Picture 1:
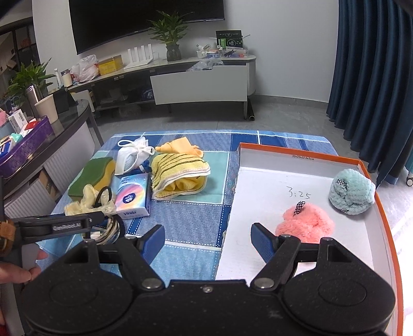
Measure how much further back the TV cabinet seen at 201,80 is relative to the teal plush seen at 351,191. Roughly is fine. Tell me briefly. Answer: Roughly 31 in farther from the camera.
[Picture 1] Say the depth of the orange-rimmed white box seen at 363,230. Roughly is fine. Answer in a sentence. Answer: The camera is 8 in from the orange-rimmed white box seen at 363,230.
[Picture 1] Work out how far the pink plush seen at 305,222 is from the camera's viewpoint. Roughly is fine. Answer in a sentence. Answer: The camera is 7 in from the pink plush seen at 305,222.
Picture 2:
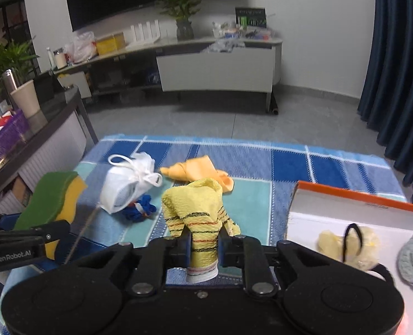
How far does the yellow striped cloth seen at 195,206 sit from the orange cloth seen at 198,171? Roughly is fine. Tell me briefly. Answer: Straight line: 5 in.
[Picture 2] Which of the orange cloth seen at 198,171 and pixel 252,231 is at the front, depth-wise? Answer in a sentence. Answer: That's pixel 252,231.
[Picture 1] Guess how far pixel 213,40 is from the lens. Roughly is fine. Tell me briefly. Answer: Around 45 in.
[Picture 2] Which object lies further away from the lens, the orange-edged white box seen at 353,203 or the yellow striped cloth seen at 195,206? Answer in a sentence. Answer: That's the orange-edged white box.
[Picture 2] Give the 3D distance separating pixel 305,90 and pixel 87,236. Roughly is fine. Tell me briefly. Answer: Looks like 61 in.
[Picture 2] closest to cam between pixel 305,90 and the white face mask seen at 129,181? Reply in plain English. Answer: The white face mask seen at 129,181, by the look of it.
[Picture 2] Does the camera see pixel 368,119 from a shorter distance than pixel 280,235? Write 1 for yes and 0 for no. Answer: 0
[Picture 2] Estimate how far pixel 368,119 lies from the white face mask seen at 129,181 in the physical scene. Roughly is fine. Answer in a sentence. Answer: I get 58 in.
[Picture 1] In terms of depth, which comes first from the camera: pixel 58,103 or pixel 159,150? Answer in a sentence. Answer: That would be pixel 159,150.
